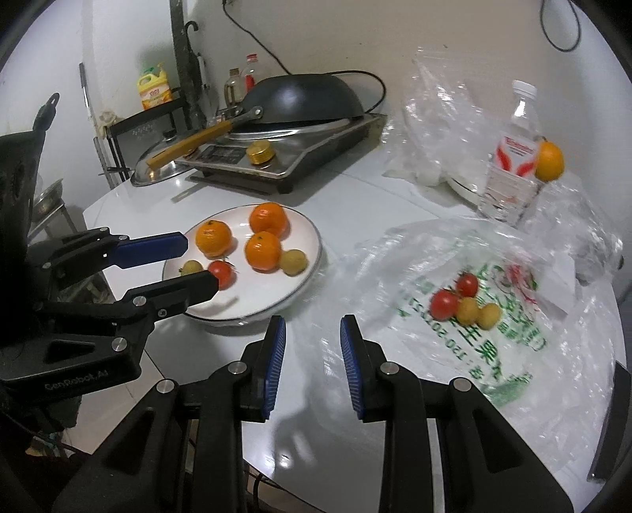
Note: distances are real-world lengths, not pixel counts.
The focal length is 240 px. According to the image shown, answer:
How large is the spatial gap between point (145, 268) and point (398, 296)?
323 millimetres

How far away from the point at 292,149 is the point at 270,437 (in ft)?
1.154

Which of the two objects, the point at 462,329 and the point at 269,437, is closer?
the point at 269,437

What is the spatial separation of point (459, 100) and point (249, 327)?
1.229ft

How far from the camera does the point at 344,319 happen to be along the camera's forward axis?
0.115m

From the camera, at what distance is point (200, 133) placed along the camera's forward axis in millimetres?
376

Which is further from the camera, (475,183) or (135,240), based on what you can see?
(475,183)

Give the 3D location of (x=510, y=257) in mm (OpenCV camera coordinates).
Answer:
(198, 0, 185)

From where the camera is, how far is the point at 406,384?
6.9 centimetres

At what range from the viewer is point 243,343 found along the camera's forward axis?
201mm

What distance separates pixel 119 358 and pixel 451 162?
41.0cm

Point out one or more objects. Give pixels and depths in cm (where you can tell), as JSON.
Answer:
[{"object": "water bottle", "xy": [509, 157]}, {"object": "steel lid", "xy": [157, 169]}, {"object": "white plate", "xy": [276, 294]}, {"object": "printed plastic bag", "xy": [513, 355]}, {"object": "upturned wok", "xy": [300, 96], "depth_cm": 40.2}, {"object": "yellow-green fruit", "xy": [293, 261], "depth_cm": 23.8}]

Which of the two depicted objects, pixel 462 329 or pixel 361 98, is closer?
pixel 462 329

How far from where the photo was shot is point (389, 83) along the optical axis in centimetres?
49.1

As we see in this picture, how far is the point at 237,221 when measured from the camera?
1.008 ft

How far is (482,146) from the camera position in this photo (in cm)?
25.7

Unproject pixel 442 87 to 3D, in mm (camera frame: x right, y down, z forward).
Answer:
(172, -227, 228)

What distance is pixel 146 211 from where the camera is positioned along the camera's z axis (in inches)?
16.19
